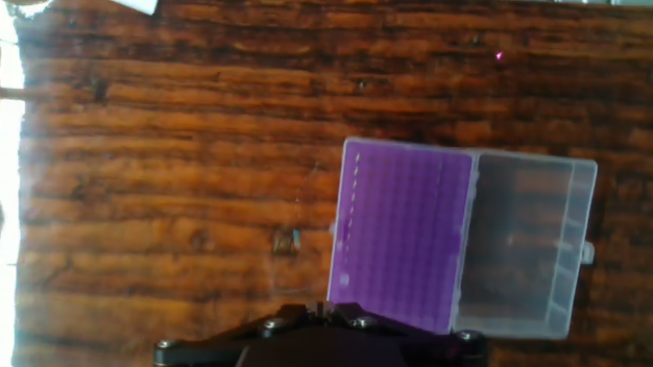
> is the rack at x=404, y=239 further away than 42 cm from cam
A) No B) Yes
A
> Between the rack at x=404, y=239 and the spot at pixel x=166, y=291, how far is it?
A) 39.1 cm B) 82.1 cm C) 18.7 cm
C
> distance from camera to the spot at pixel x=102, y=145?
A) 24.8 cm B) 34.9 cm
B
